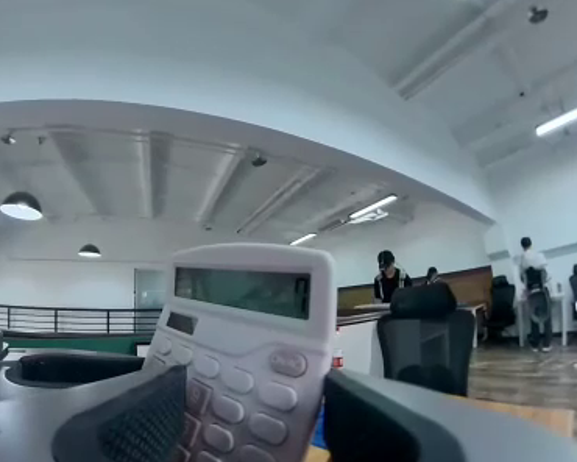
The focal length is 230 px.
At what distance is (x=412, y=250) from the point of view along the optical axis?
16.485 feet

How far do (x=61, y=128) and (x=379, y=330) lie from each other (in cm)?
376.3

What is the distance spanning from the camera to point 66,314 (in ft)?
13.760

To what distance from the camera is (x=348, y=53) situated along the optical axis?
89.00 inches

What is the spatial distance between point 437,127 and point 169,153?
420.7 centimetres

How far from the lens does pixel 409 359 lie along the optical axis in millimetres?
1081

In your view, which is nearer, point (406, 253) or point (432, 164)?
point (432, 164)

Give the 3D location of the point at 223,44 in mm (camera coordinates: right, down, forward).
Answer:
(-410, -1354, 1434)

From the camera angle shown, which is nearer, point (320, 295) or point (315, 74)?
point (320, 295)

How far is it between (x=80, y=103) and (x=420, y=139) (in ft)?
10.094

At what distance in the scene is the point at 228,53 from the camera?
56.16 inches

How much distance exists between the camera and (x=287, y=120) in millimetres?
1495

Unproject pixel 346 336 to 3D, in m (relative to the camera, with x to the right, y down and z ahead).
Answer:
(0.321, 0.546, 1.167)

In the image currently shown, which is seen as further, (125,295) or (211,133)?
(125,295)

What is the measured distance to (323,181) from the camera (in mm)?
4767

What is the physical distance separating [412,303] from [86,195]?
19.859ft

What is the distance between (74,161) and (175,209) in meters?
2.854

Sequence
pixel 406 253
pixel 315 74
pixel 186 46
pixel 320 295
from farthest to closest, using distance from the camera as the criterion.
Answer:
1. pixel 406 253
2. pixel 315 74
3. pixel 186 46
4. pixel 320 295

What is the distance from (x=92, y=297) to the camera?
4729mm

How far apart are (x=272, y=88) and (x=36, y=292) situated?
7.273m

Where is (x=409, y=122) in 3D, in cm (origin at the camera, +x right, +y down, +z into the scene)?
(139.4, -123.9, 252.3)

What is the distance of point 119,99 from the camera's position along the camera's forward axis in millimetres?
948

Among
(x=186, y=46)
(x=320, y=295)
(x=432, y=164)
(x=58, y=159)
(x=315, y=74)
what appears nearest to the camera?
(x=320, y=295)
